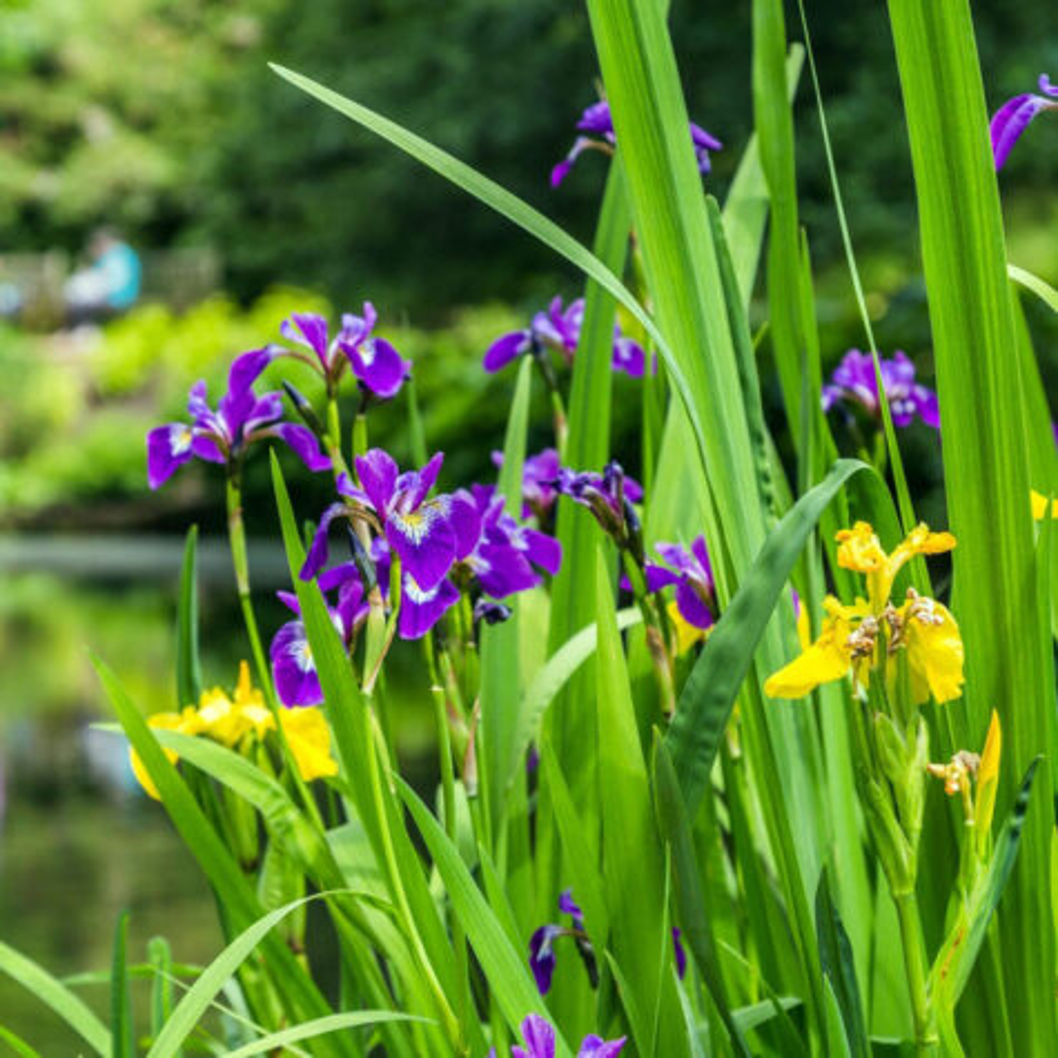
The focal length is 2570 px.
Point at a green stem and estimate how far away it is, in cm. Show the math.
Location: (255, 635)
Opposite edges: (228, 479), (321, 827)
Span in pixels = sqrt((321 - 228)^2 + (827 - 479)^2) = 360 px
True span ≈ 19.4 cm
Depth = focal length * true span / span in pixels = 2570 * 19.4 / 360 = 138.5 cm
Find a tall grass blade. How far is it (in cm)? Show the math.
Location: (506, 633)
Opposite edges: (493, 829), (524, 357)
Span in pixels = sqrt((524 - 493)^2 + (829 - 357)^2) = 473 px
True span ≈ 27.2 cm
Depth = focal length * true span / span in pixels = 2570 * 27.2 / 473 = 147.8 cm
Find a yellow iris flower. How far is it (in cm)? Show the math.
Location: (243, 725)
Opposite edges: (148, 722), (328, 731)
Span in pixels = sqrt((328 - 148)^2 + (731 - 722)^2) = 180 px
True span ≈ 10.1 cm
Depth = focal length * true span / span in pixels = 2570 * 10.1 / 180 = 144.2 cm
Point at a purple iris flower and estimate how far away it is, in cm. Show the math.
Location: (228, 426)
Opposite edges: (148, 448), (281, 410)
Span in pixels = sqrt((281 - 148)^2 + (448 - 410)^2) = 138 px
True span ≈ 7.6 cm
Depth = focal length * true span / span in pixels = 2570 * 7.6 / 138 = 141.5 cm
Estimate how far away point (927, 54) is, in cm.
114.6
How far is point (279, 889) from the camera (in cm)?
143.1
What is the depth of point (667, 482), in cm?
151.7
